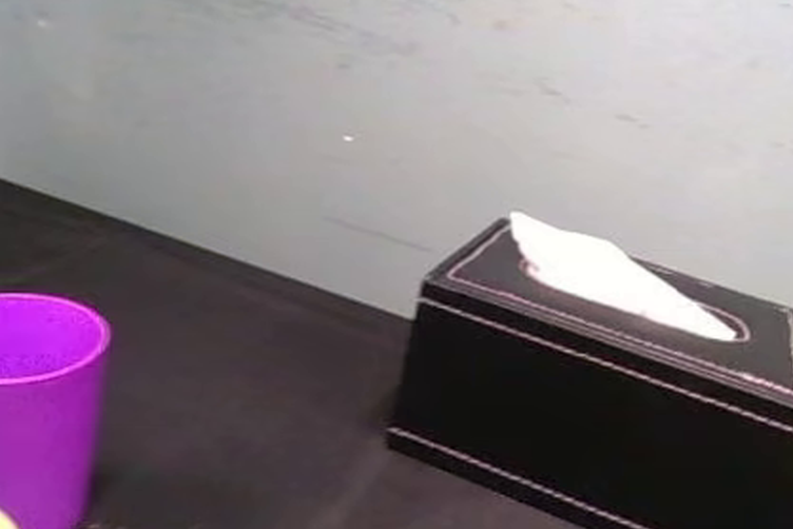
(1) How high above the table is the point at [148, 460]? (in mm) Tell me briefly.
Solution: The point at [148, 460] is 0 mm above the table.
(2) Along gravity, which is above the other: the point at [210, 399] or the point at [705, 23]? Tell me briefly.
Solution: The one that's higher is the point at [705, 23].
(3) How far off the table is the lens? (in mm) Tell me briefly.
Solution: The lens's height over the table is 223 mm.
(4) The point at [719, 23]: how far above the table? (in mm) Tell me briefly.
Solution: Relative to the table, the height of the point at [719, 23] is 216 mm.
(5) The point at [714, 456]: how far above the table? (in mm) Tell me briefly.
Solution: The point at [714, 456] is 62 mm above the table.
